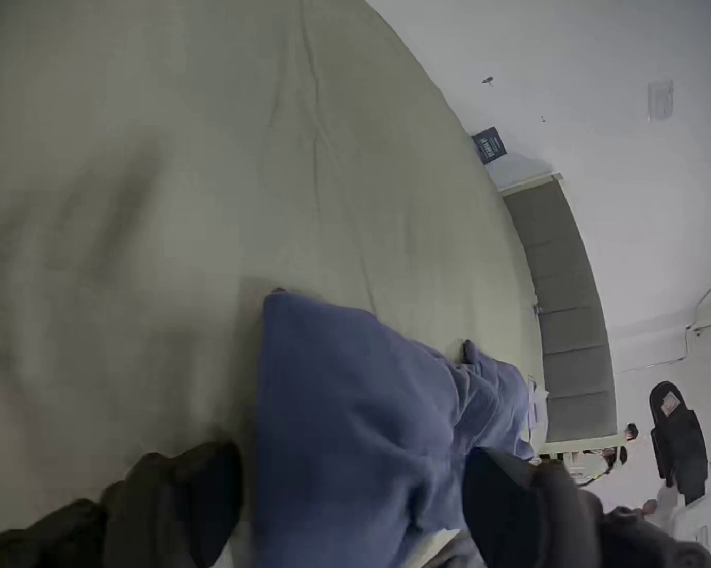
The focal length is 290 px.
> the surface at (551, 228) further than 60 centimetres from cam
yes
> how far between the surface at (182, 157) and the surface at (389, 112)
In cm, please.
approx. 29.3 centimetres
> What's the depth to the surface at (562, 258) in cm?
approx. 99.9 centimetres
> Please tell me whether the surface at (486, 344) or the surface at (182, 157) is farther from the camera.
the surface at (486, 344)
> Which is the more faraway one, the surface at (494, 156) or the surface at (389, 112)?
the surface at (494, 156)
